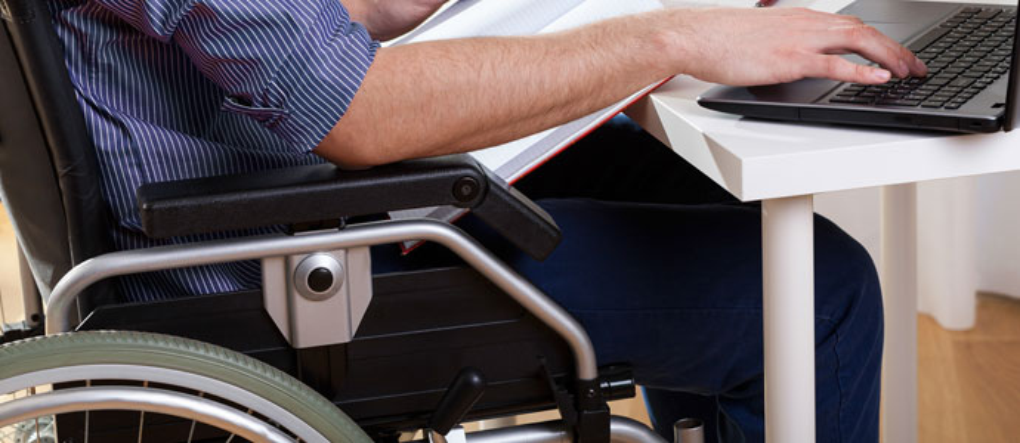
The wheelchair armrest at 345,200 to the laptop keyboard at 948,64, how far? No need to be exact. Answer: Measured point to point, the wheelchair armrest at 345,200 and the laptop keyboard at 948,64 are 55 cm apart.
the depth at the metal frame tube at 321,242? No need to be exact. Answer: The metal frame tube at 321,242 appears at a camera distance of 148 cm.
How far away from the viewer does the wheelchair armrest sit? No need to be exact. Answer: In camera coordinates, the wheelchair armrest has a depth of 146 cm.
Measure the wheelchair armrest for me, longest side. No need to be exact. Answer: The physical length of the wheelchair armrest comes to roughly 33 cm.
